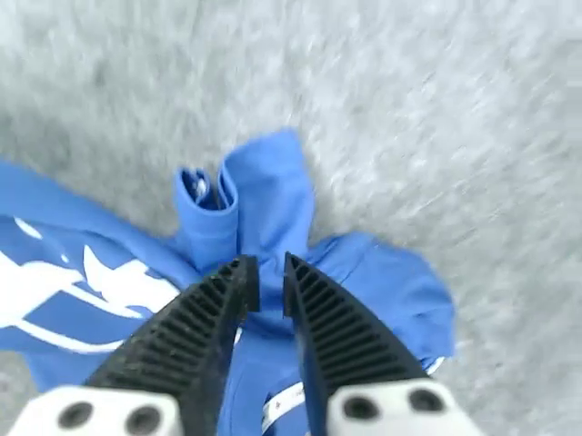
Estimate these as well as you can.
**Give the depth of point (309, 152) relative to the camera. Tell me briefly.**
Estimated at 0.180 m.

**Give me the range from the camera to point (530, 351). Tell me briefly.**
Close to 0.216 m.

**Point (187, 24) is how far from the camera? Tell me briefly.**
Roughly 0.163 m from the viewpoint.

